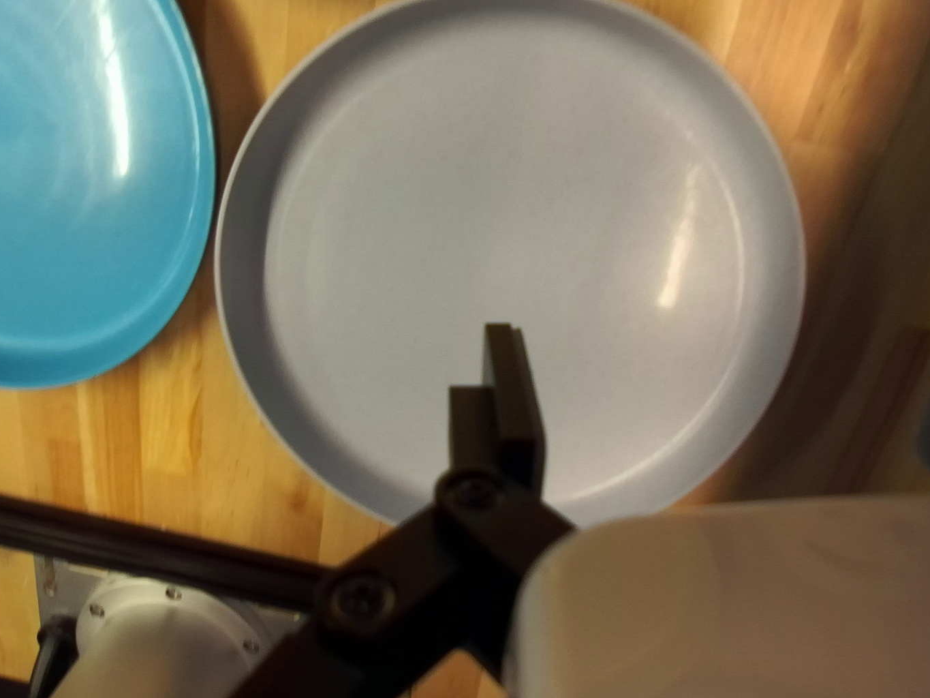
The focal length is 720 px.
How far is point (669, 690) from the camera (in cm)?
6.2
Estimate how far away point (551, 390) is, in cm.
34.7
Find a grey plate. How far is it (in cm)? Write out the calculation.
Pixel: (507, 167)
Edges: (217, 262), (802, 262)
Span in the image = 802 − 217 = 585 px
True span ≈ 24.5 cm
Distance = focal length × true span ÷ span in the image = 720 × 24.5 ÷ 585 = 30.2 cm
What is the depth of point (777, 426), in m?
0.343
